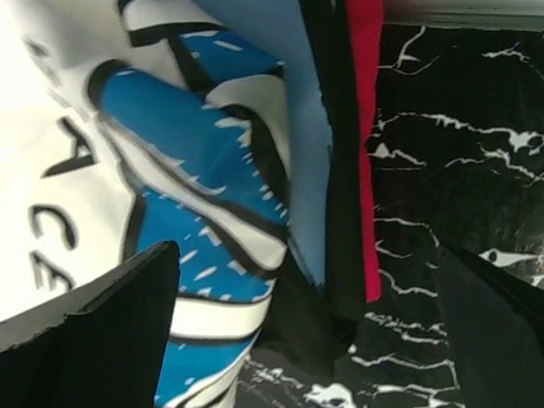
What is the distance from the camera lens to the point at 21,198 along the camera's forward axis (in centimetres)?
21.8

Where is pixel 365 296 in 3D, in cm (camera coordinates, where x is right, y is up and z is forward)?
(5.0, -4.9, 26.3)

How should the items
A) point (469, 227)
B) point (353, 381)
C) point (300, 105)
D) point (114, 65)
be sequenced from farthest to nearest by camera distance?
point (353, 381)
point (469, 227)
point (300, 105)
point (114, 65)

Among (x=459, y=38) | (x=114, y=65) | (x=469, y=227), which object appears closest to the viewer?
(x=114, y=65)

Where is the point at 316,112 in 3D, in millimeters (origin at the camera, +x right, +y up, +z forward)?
(18, 36, 198)

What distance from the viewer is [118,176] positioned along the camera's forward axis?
20.2 cm

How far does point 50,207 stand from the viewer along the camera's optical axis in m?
0.213

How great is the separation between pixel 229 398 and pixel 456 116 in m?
0.188

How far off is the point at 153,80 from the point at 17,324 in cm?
8.7

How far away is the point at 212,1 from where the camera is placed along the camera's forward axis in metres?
0.193

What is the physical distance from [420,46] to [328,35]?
2.73 inches

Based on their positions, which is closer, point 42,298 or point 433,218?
point 42,298

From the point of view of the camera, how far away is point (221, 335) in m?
0.211

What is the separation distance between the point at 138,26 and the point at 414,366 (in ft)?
0.844

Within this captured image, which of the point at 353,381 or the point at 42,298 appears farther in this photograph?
the point at 353,381

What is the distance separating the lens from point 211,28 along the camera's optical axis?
0.176 metres

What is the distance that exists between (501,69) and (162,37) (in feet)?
0.502

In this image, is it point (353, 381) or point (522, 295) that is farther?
point (353, 381)

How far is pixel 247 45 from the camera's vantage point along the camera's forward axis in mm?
174

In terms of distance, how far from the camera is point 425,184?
264mm

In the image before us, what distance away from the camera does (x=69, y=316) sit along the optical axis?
0.093m

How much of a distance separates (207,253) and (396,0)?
15.0cm

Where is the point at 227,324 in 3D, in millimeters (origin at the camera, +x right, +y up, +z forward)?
(-18, -49, 206)
